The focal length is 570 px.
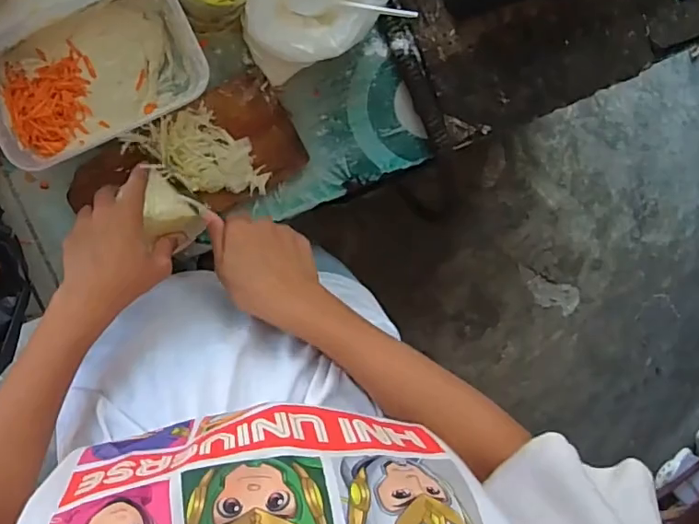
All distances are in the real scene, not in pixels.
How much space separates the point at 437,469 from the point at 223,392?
7.44 inches

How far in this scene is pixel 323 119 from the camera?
575mm

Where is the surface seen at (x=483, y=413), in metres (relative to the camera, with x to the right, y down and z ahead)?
(0.102, 0.107, 0.395)

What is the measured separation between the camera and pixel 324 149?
1.910ft

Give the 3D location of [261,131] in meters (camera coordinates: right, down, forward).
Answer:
(-0.084, -0.128, 0.546)

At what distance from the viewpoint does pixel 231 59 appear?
0.530m

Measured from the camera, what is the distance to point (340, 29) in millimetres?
472

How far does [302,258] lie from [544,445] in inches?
9.65

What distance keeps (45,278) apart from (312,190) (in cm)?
29.1

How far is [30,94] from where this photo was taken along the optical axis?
0.453m

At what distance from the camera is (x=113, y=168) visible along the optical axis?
524 millimetres

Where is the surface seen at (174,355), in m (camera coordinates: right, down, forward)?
(-0.131, 0.073, 0.416)

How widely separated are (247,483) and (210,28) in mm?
418

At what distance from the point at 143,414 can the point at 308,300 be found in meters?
0.154

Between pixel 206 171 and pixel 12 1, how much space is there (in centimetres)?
25.5

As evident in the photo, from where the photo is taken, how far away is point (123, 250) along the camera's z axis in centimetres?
42.0

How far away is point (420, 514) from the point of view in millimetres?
239

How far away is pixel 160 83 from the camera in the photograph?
1.687ft
